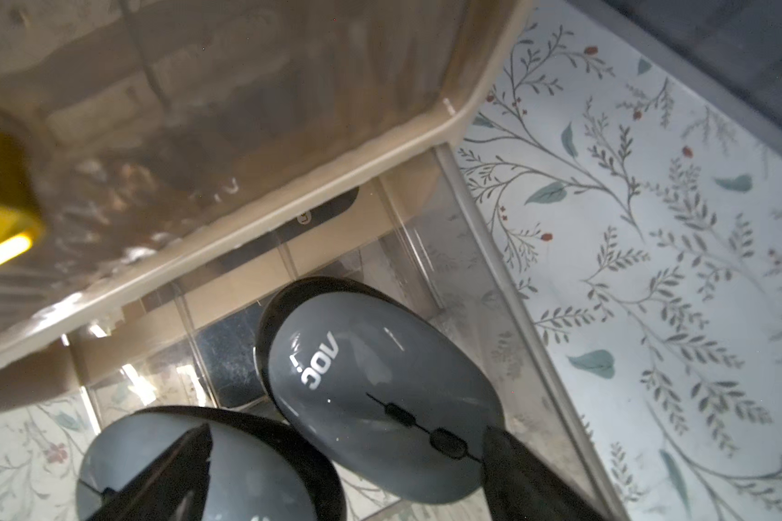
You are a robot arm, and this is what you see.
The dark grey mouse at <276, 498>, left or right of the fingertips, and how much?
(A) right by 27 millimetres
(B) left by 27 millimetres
B

